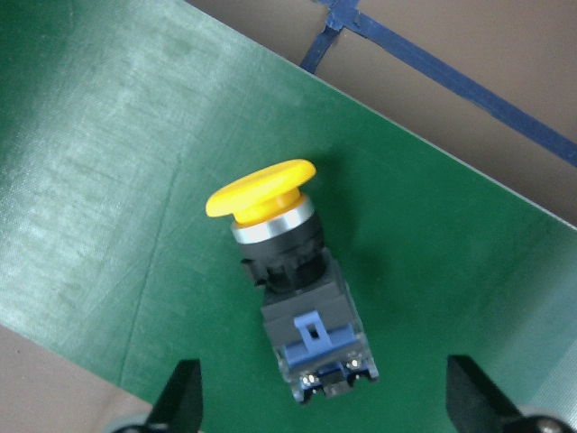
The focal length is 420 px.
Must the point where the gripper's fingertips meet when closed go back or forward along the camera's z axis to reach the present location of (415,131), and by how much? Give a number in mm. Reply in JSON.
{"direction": "forward", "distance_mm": 67}

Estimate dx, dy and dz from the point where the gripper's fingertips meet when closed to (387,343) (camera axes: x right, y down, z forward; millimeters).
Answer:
(28, -6, 12)

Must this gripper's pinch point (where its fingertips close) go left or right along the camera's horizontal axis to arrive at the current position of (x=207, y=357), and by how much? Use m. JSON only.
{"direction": "left", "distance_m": 0.046}

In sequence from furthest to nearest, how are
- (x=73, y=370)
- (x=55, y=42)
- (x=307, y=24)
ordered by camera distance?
(x=73, y=370) > (x=307, y=24) > (x=55, y=42)

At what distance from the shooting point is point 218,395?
17.7 cm

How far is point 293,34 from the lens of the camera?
0.22 m

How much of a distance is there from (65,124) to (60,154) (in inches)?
0.47

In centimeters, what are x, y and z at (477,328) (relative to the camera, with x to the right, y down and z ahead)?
(7.6, 4.5, 17.0)

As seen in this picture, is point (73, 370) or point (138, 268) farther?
point (73, 370)

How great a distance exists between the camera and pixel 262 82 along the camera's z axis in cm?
15.9

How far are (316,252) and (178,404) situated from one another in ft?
0.21

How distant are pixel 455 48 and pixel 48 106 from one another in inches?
7.67

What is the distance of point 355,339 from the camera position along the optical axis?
0.14 m

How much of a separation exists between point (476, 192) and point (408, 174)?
0.03 meters

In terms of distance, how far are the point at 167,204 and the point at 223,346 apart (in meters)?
0.06

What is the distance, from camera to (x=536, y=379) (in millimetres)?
171

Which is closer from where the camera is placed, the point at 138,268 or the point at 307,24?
the point at 138,268

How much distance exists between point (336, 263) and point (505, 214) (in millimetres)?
69

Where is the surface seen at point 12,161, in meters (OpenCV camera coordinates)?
(-0.112, -0.022, 0.168)

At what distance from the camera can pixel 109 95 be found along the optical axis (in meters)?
0.16

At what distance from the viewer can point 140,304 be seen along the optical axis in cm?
17.4

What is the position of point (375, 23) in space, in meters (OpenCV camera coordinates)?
(0.044, -0.101, 0.219)

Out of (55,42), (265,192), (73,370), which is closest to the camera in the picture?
(265,192)

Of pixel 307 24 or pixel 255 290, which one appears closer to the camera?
pixel 255 290

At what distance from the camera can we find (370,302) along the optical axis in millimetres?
170

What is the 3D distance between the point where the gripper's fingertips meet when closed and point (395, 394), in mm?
39

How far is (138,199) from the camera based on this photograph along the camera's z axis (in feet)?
0.55
